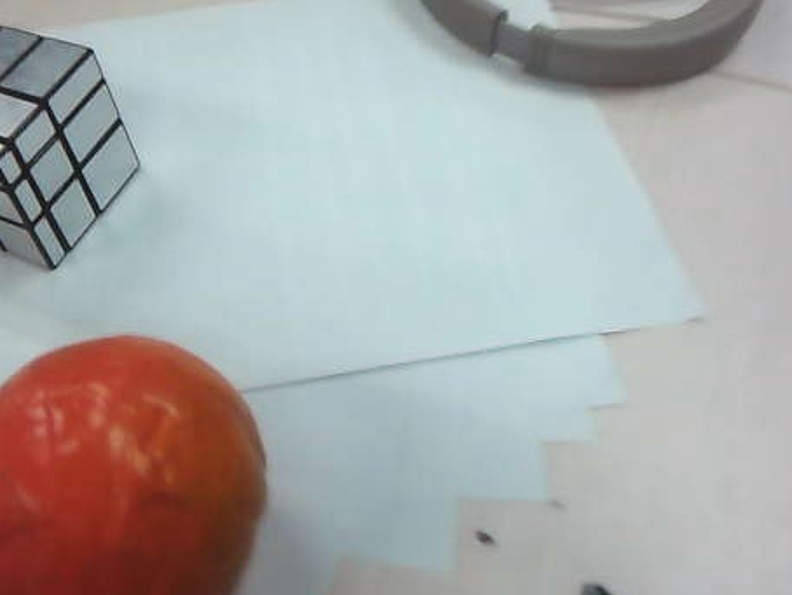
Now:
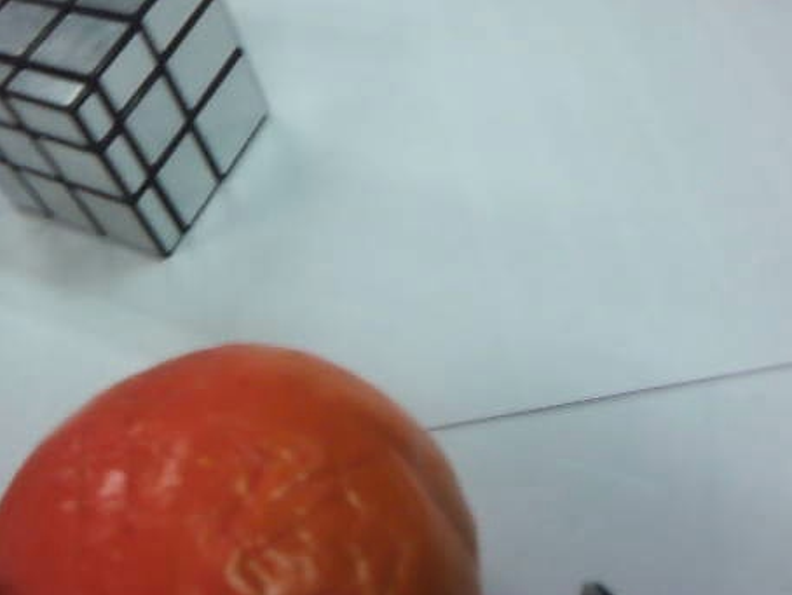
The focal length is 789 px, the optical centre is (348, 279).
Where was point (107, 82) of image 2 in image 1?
[20, 143]
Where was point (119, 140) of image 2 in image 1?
[24, 183]
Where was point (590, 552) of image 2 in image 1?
[326, 466]
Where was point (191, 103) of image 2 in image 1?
[79, 159]
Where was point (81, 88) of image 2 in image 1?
[1, 146]
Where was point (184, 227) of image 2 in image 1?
[68, 248]
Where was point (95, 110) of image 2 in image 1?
[10, 162]
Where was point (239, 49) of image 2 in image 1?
[119, 121]
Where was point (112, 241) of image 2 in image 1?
[11, 255]
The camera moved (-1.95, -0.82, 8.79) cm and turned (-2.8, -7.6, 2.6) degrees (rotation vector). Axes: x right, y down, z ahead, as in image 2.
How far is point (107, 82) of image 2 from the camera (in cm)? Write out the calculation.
Match in image 1: (20, 143)
Lens distortion: small
Corrected for the turn = (20, 143) rotated by (2.8, 7.6, -2.6) degrees = (128, 122)
Parallax in y = 122 - 82 = 40 px
Pixels from centre = 122 - 279 = -157 px
Depth = (focal length * move down - pixels from centre * move ahead) / parallax = (789 * (-0.82) - (-157) * 8.79) / 40 = (-646.98 - (-1380.03)) / 40 = 733.05 / 40 = 18.3 cm
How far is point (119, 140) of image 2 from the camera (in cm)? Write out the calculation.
Match in image 1: (24, 183)
Lens distortion: small
Corrected for the turn = (24, 183) rotated by (2.8, 7.6, -2.6) degrees = (134, 161)
Parallax in y = 161 - 140 = 21 px
Pixels from centre = 161 - 279 = -118 px
Depth = (focal length * move down - pixels from centre * move ahead) / parallax = (789 * (-0.82) - (-118) * 8.79) / 21 = (-646.98 - (-1037.22)) / 21 = 390.24 / 21 = 18.6 cm
